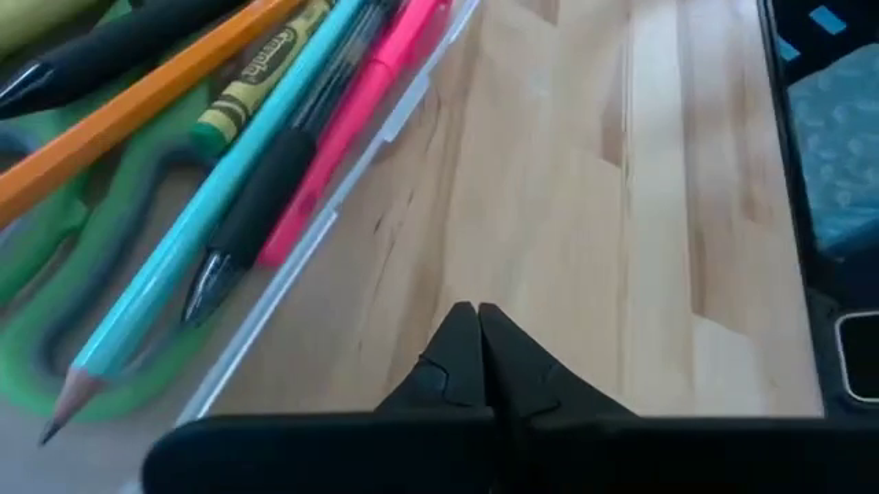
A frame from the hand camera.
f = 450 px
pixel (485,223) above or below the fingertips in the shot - above
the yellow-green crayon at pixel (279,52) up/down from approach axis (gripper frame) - up: 7 cm
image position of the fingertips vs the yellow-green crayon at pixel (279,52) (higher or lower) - lower
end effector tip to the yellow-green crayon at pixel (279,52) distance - 11 cm
